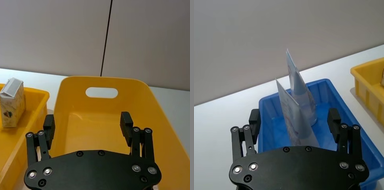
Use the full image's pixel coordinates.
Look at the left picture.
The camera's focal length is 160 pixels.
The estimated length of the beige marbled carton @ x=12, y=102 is 4.4 inches.
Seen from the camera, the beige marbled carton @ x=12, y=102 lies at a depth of 12.3 inches.
